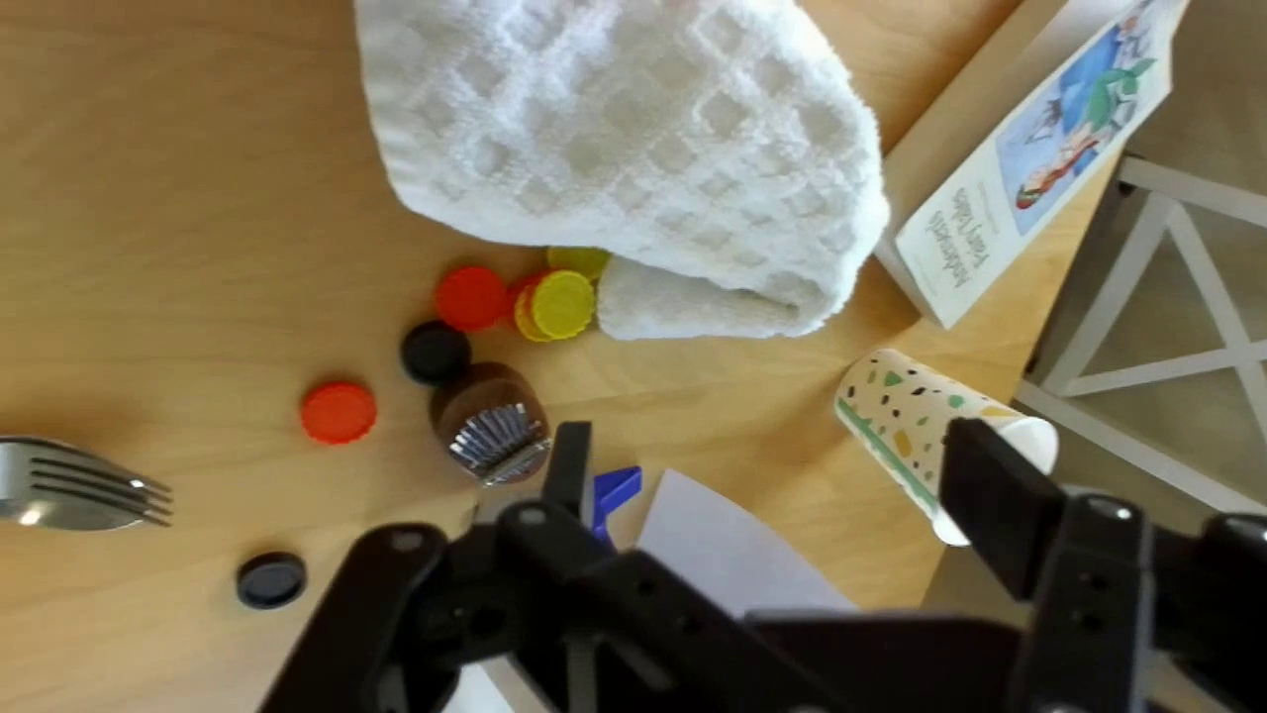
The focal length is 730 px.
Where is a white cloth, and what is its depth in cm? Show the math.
Pixel: (633, 129)
Edge pixels: (385, 170), (882, 170)
Span in pixels = 882 - 385 = 497 px
Physical span: about 17.2 cm
Distance from the camera = focal length * physical span / span in pixels = 730 * 17.2 / 497 = 25.3 cm
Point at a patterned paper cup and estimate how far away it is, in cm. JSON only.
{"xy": [897, 420], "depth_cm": 45.4}
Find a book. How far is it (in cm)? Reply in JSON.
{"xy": [1029, 167], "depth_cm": 42.3}
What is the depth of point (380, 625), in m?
0.092
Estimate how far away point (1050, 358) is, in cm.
108.4
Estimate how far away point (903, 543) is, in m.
0.654
